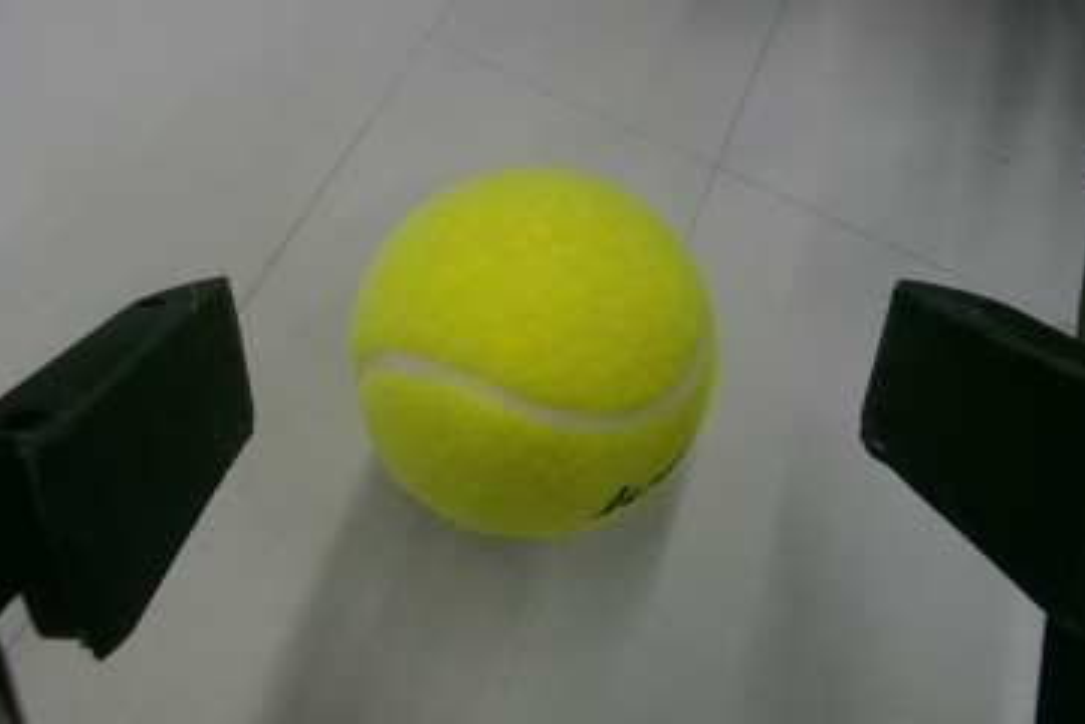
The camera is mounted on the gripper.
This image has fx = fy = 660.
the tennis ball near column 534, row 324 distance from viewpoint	92 mm
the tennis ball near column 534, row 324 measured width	59 mm
